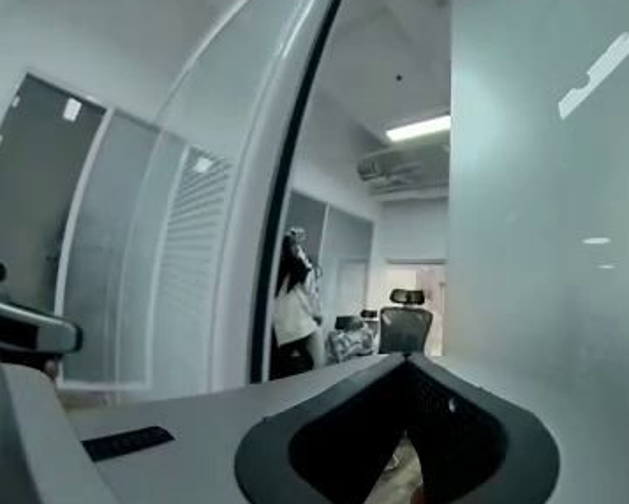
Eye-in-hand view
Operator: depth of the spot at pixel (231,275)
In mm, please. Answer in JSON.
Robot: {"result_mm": 376}
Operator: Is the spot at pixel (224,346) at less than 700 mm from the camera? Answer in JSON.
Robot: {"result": true}
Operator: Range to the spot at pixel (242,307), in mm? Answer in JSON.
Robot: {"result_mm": 376}
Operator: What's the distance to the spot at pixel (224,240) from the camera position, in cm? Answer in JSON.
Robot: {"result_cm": 39.0}
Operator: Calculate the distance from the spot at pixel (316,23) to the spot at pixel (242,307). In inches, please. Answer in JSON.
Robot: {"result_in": 21.8}
